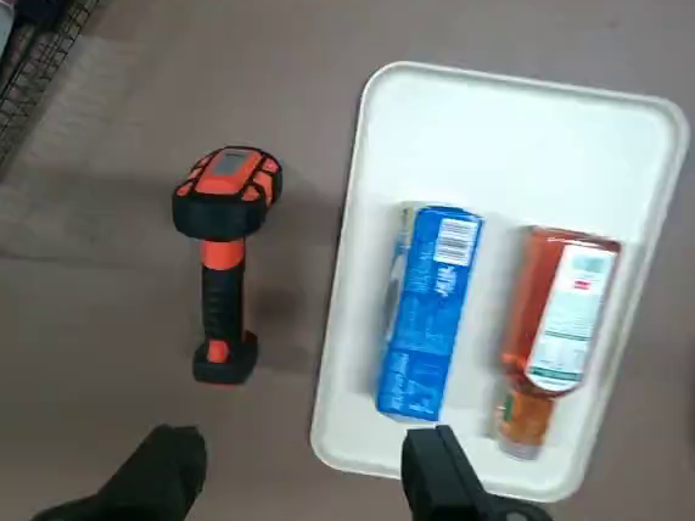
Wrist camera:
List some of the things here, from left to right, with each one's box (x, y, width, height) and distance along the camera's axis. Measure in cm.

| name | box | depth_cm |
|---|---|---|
| orange black power drill | [173, 146, 109, 239] | 34.0 |
| white plastic tray | [312, 62, 377, 440] | 39.7 |
| blue box | [377, 205, 107, 216] | 36.4 |
| amber liquid bottle | [498, 228, 123, 231] | 36.0 |

